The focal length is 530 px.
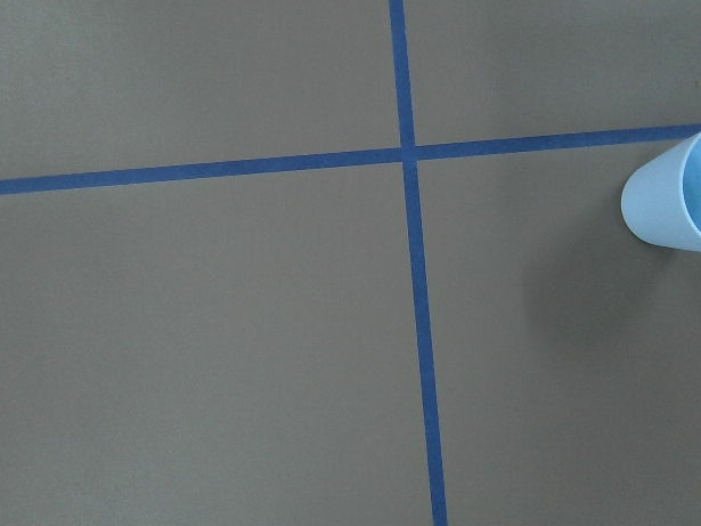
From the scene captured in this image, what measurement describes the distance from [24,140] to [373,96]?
242 millimetres

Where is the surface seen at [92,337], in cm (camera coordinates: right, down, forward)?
(-17.7, 5.1, 36.4)

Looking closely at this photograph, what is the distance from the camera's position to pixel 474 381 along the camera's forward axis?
0.36 m

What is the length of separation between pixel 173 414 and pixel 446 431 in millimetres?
188

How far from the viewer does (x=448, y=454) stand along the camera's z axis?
364 millimetres

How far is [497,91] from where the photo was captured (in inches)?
14.42

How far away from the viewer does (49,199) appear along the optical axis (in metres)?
0.36

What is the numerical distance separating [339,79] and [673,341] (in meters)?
0.29

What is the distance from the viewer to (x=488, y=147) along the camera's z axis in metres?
0.36

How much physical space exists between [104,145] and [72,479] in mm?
231

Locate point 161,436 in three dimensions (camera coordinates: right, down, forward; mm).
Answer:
(-130, 119, 365)

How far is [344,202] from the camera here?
0.36m

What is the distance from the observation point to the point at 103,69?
0.37 m

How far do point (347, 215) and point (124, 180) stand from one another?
15.4 cm

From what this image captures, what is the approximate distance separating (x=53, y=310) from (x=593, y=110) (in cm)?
39.8

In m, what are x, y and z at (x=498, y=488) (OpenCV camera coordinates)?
(0.102, 0.156, 0.365)

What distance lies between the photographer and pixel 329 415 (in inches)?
14.34

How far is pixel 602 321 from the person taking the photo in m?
0.37
